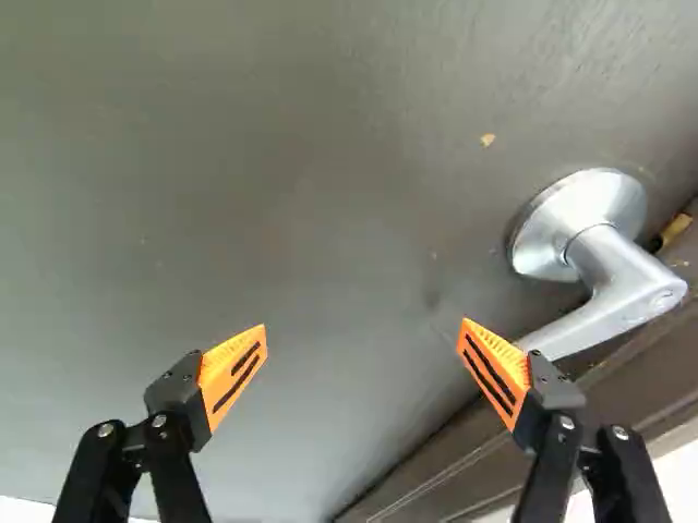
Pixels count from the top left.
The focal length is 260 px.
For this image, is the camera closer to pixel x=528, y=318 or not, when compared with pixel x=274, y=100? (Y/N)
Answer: N
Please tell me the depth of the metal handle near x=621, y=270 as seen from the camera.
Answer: 13.2 cm
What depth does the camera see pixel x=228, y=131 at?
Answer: 13.3 cm
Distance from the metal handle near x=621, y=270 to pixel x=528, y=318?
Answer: 9.6 cm
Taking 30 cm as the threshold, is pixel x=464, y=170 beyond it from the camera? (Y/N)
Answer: N
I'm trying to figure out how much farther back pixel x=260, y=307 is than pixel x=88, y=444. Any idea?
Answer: 11.1 cm
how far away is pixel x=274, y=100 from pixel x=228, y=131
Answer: 2.9 cm
